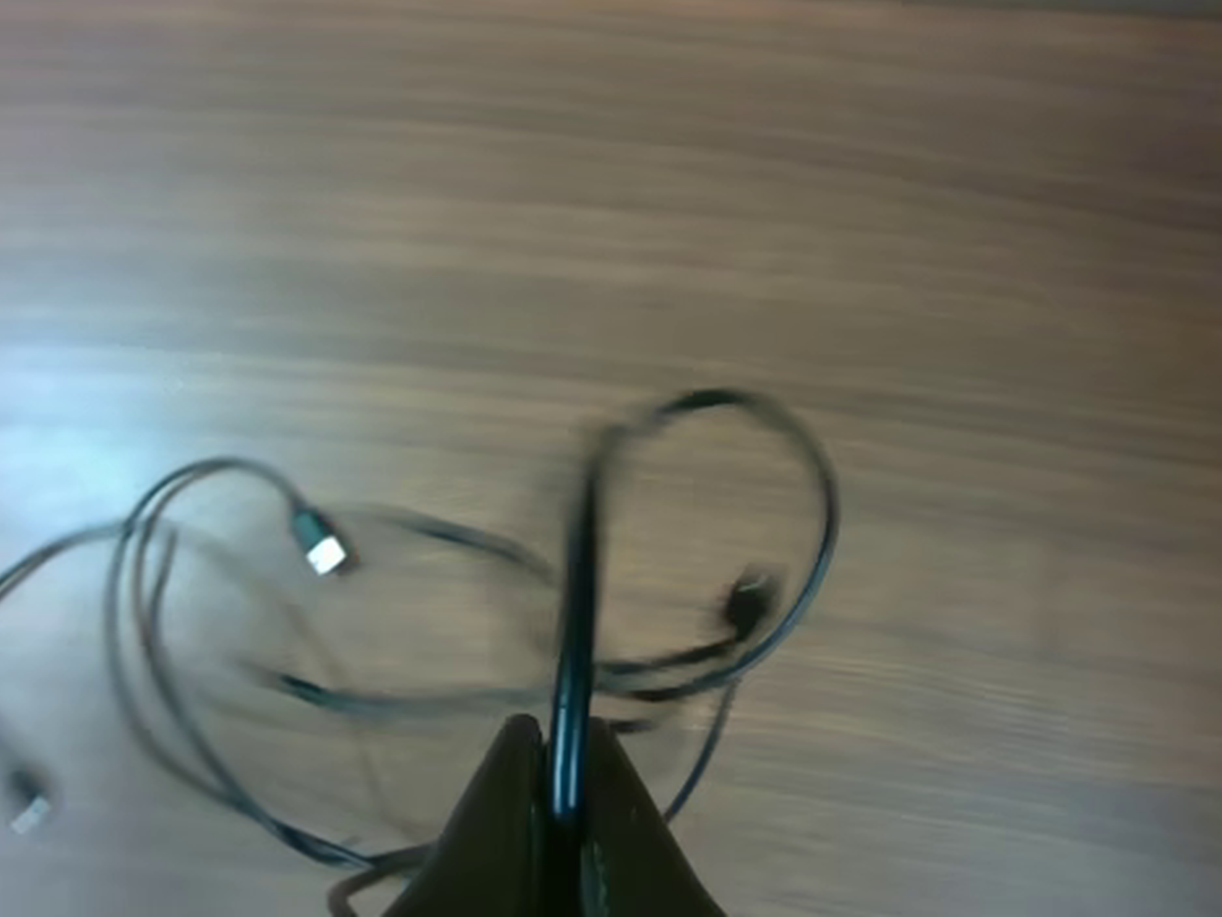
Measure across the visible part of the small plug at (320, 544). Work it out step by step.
Real size ≈ 3.3 cm
Edge pixels: (300, 509), (335, 570)
Size in pixels = √((335 − 300)² + (570 − 509)²) = 70 px
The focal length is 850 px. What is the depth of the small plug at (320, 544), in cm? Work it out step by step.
Depth = focal length × real size ÷ size in pixels = 850 × 3.3 ÷ 70 = 40.1 cm
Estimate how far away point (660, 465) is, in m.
0.40
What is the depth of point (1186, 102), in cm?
43.1
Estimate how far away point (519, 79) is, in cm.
44.8
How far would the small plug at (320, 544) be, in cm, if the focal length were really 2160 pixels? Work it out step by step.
Depth = focal length × real size ÷ size in pixels = 2160 × 3.3 ÷ 70 = 101.8 cm
